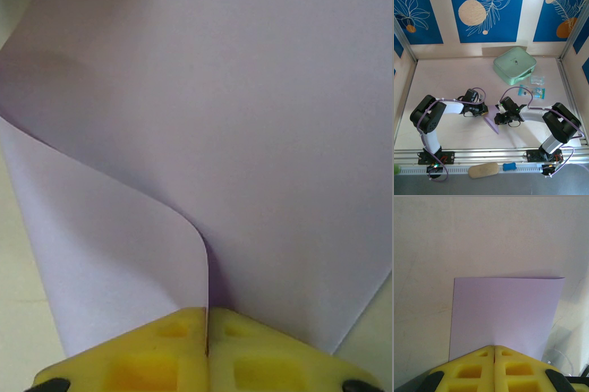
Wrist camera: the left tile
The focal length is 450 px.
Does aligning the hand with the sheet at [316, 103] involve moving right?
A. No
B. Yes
B. Yes
